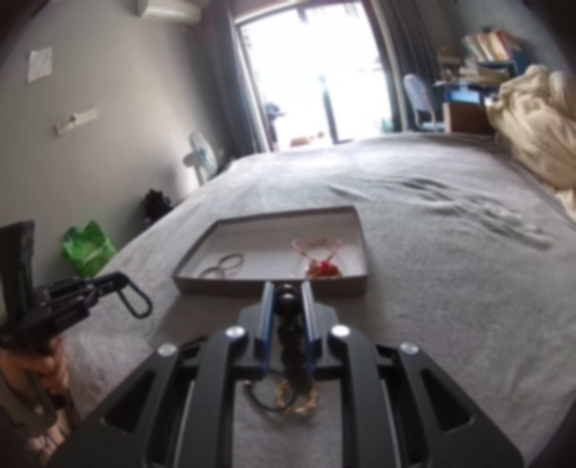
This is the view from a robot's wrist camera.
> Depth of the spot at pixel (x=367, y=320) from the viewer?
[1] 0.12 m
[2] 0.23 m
[2]
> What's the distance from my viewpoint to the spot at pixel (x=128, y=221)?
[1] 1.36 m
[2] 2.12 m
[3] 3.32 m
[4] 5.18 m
[1]
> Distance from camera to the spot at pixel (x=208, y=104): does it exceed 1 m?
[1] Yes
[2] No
[1]
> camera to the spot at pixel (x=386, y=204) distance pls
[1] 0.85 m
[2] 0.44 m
[2]
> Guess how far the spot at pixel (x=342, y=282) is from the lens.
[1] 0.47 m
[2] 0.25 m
[2]
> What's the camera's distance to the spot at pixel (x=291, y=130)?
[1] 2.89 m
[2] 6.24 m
[1]
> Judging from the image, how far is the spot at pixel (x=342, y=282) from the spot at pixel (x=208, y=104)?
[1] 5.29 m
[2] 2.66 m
[2]
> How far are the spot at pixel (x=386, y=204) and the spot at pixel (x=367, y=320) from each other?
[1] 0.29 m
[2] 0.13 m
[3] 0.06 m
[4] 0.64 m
[1]
